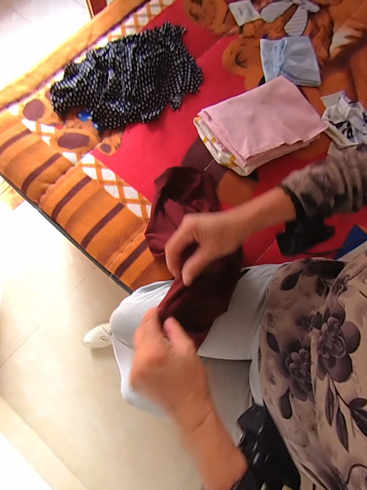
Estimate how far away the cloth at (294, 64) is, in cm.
60.1
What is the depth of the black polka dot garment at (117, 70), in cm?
55.3
